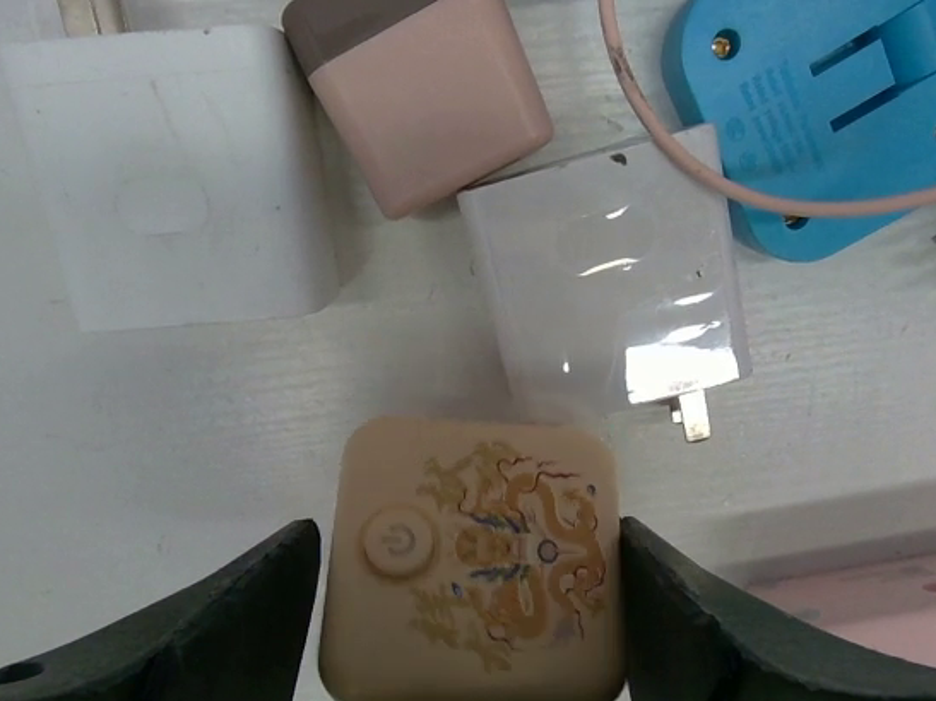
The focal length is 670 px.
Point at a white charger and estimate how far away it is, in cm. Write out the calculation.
Position in the image: (175, 180)
Opposite edges: (41, 193), (322, 161)
Apparent span = sqrt((322 - 41)^2 + (193 - 161)^2) = 283 px
Real span ≈ 5.4 cm
Depth = focal length * real span / apparent span = 670 * 5.4 / 283 = 12.8 cm
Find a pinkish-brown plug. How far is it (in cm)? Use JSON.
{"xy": [418, 94], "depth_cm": 12.8}
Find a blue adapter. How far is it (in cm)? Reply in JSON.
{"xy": [834, 120], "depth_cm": 14.3}
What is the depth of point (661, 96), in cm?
15.3
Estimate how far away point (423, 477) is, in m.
0.12
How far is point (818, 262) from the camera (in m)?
0.17
